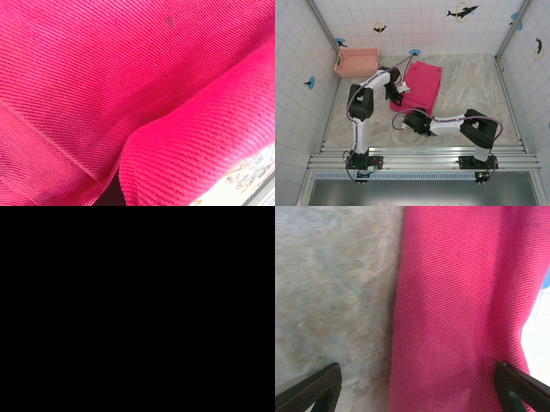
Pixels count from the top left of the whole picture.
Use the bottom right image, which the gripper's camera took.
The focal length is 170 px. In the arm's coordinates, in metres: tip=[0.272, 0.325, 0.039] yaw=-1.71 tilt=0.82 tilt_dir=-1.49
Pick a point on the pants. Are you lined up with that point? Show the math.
Pants: pixel (459, 313)
Going straight down, the gripper lands at: (406, 364)
Offset right in the image ≈ 0.026 m
Offset up in the image ≈ 0.030 m
Image right, in the arm's axes = (cos(yaw), sin(yaw)) = (cos(-1.71), sin(-1.71)) = (-0.139, -0.990)
Image up, in the arm's axes = (-sin(yaw), cos(yaw)) = (0.990, -0.139)
Move = offset right × image right + offset up × image up = 0.026 × (-0.139, -0.990) + 0.030 × (0.990, -0.139) = (0.026, -0.030) m
Goal = tip + move = (0.272, 0.325) + (0.026, -0.030) = (0.298, 0.295) m
Length of the move = √(0.026² + (-0.030)²) = 0.040 m
Lined up (within 0.02 m)? 0.040 ≥ 0.02, so no
